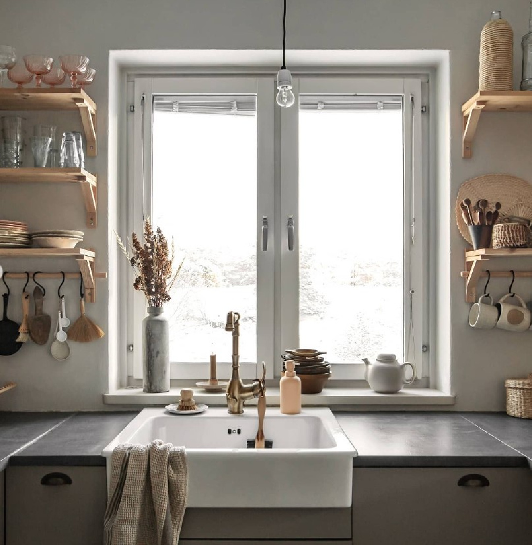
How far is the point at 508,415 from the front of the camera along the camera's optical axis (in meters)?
2.23

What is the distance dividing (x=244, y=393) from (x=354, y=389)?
1.76ft

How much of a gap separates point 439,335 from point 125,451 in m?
1.35

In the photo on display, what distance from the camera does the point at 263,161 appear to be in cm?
246

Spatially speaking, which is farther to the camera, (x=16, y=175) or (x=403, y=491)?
(x=16, y=175)

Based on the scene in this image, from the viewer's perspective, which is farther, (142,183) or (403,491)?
(142,183)

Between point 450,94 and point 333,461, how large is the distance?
1.46 meters

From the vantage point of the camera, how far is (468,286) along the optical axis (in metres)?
2.28

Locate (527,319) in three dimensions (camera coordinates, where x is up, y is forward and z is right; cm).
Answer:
(-17, 223, 97)

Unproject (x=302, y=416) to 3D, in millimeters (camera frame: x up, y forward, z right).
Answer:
(-516, 2158, 130)

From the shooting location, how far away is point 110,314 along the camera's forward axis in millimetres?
2328

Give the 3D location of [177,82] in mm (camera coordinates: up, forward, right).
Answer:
(780, 2469, -365)

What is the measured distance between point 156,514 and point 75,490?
0.27 meters

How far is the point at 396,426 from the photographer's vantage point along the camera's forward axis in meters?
2.06

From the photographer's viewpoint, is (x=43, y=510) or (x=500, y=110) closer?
(x=43, y=510)

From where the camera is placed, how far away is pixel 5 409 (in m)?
2.30

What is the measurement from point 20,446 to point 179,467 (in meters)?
0.51

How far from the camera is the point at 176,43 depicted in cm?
231

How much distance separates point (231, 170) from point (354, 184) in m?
0.51

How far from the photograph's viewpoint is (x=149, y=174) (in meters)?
2.47

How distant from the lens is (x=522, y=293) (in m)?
2.31
